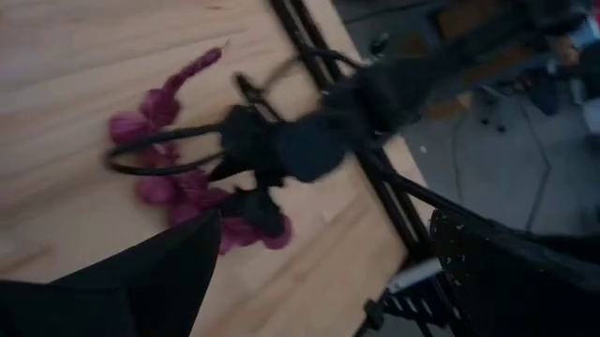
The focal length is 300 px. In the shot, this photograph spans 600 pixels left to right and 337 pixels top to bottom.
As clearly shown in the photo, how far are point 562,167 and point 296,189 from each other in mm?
5772

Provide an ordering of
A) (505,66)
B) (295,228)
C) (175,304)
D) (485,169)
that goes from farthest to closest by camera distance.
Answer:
(485,169) > (505,66) > (295,228) > (175,304)

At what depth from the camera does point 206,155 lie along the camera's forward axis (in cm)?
47.1

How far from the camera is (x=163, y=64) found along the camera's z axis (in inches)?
18.12

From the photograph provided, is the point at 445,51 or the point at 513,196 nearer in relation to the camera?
the point at 445,51

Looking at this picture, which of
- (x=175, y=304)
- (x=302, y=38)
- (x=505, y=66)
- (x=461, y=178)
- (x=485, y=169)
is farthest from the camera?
(x=485, y=169)

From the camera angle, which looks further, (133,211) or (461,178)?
(461,178)

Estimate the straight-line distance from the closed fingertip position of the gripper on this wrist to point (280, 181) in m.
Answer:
0.254

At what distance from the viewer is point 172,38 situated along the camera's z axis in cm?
47.6

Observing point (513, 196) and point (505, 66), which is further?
point (513, 196)

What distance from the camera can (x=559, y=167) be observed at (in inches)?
180.09

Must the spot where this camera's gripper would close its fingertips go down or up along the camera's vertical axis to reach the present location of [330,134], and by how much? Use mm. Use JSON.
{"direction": "up", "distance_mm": 52}

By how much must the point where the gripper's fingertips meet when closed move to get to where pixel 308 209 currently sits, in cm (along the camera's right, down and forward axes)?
(0.3, 5.2, 46.0)

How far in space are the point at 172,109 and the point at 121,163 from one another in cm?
9.9

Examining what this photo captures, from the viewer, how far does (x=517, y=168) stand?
362.9cm

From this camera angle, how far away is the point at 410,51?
2269 mm

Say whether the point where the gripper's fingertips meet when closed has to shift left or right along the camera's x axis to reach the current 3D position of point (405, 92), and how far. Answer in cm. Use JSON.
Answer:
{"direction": "right", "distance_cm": 9.8}

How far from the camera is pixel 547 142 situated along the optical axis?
14.655 ft

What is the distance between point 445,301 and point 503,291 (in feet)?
2.563

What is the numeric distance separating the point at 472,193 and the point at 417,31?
1592 millimetres

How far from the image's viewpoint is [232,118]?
328 millimetres

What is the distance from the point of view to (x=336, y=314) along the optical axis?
0.559 metres

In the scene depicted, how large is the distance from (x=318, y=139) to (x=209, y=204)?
0.207 meters

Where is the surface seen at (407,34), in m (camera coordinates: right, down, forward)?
(0.768, -1.001, 2.198)

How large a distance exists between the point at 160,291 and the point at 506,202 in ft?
12.752

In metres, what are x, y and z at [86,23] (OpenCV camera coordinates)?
(-0.292, -0.200, 0.407)

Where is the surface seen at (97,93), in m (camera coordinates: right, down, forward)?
(-0.272, -0.104, 0.398)
